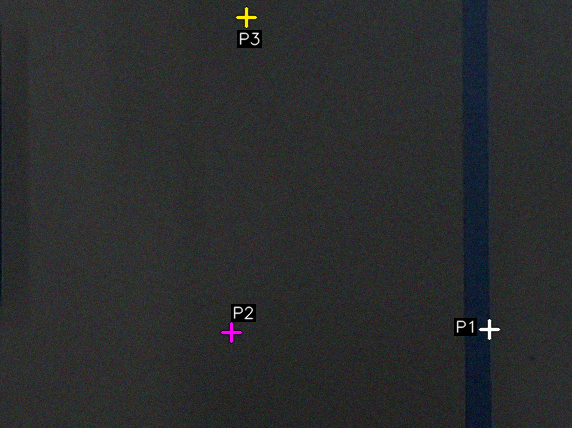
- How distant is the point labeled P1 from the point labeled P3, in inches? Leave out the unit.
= 6.5
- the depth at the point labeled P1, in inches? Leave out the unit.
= 11.1
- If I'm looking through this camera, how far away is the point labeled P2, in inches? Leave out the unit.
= 12.0
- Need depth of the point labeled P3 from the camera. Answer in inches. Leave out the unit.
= 12.2
